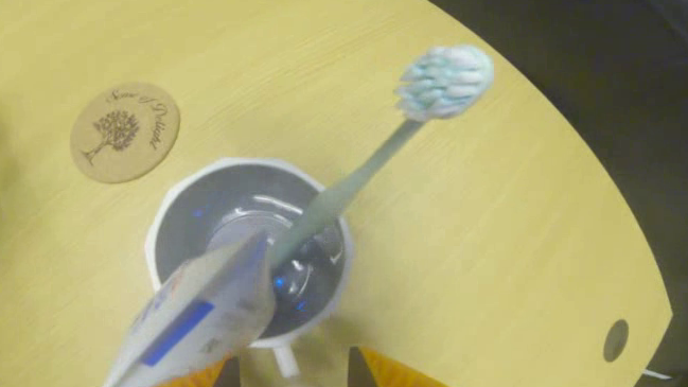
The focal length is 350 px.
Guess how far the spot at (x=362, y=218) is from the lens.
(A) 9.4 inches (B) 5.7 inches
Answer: A
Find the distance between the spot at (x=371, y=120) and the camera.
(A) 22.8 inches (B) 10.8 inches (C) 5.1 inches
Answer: B
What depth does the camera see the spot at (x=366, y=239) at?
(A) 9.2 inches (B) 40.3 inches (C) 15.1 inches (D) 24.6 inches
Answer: A
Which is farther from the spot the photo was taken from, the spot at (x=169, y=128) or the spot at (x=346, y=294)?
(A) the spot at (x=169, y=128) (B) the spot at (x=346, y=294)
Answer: A
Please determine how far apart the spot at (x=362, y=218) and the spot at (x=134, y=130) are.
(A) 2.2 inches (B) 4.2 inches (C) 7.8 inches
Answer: C
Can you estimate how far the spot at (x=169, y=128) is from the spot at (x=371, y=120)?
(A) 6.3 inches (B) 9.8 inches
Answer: A
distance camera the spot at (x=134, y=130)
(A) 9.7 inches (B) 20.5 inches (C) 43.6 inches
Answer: A
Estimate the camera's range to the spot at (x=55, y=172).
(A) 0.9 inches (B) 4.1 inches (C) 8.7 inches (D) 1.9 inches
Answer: C
